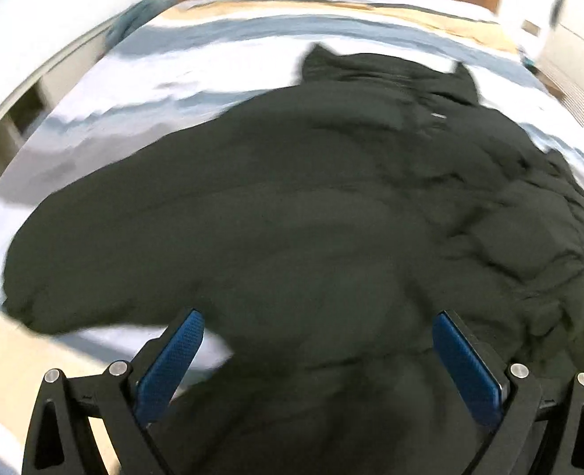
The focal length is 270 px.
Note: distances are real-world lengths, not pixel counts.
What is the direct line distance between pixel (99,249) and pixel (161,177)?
~10.4cm

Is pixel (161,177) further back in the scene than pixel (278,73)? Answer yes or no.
no

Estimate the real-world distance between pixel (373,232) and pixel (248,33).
~75.7cm

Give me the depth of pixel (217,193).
~26.3cm

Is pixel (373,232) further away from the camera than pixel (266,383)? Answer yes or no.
yes

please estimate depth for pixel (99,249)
~23.0cm

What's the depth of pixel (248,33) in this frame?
~64.2cm

